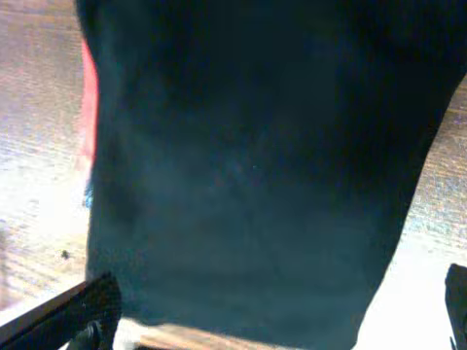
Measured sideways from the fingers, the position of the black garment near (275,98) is 2 mm right.
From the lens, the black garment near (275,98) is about 131 mm away.
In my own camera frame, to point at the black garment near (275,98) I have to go up.
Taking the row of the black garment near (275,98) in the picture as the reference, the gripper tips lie below it.
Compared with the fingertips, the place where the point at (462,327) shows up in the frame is lower.
